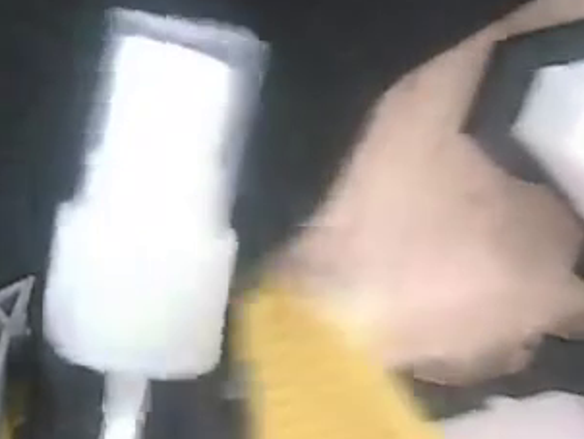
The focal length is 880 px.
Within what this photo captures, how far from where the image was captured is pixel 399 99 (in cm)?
13.0

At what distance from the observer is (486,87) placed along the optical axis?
5.21 inches

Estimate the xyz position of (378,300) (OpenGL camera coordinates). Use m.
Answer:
(0.013, -0.012, -0.140)

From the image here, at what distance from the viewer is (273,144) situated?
0.13m

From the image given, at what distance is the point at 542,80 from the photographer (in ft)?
0.42

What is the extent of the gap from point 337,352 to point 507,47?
1.95 inches

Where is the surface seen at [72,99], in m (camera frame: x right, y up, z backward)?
(-0.031, 0.017, -0.120)

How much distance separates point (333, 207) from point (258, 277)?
0.01m

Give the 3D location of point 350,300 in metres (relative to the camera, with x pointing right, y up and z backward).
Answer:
(0.009, -0.012, -0.140)

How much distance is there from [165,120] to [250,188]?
22 millimetres

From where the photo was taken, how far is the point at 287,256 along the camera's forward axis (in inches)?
5.25

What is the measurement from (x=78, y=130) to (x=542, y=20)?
0.219 ft

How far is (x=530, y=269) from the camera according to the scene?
0.472ft

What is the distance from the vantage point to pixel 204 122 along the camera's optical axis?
4.38 inches

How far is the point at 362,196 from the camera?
0.437 feet

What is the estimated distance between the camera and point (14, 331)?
0.367 ft
